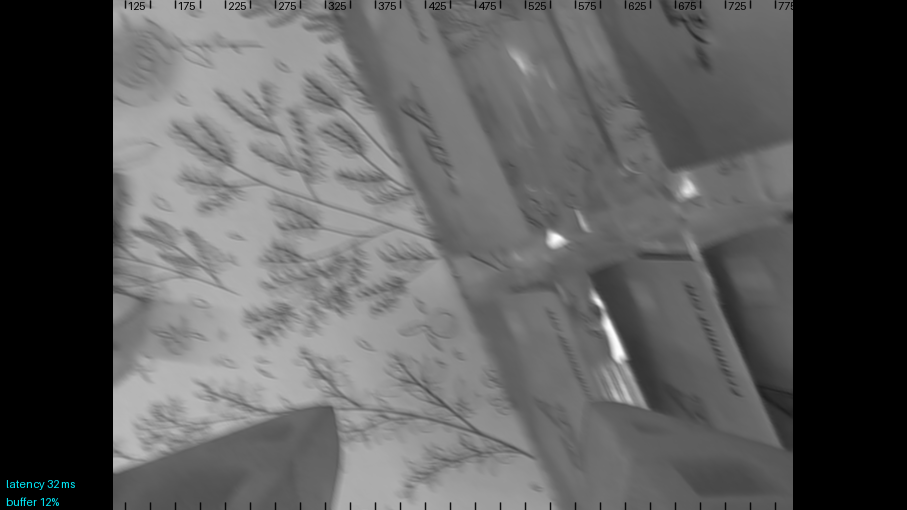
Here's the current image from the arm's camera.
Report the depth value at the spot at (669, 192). 17.1 centimetres.
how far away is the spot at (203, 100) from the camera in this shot 18.0 centimetres.
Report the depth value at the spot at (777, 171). 16.7 centimetres.
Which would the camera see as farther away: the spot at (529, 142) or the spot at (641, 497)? The spot at (529, 142).
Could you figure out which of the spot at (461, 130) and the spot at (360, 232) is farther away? The spot at (360, 232).
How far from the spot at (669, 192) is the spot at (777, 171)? 3.4 centimetres.
